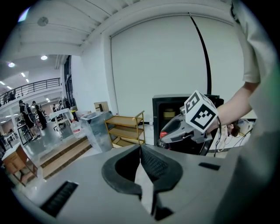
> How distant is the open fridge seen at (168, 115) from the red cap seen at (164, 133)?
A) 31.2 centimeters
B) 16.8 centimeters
A
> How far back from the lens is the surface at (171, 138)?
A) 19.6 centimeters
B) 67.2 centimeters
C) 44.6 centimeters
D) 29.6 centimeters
A
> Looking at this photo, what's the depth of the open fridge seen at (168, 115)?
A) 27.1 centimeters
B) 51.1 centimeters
B
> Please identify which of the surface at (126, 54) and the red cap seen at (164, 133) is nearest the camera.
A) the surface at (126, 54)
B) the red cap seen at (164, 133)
B
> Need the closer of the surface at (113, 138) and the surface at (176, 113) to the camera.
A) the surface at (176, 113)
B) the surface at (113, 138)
A
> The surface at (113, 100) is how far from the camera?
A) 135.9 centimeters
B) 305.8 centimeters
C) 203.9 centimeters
A
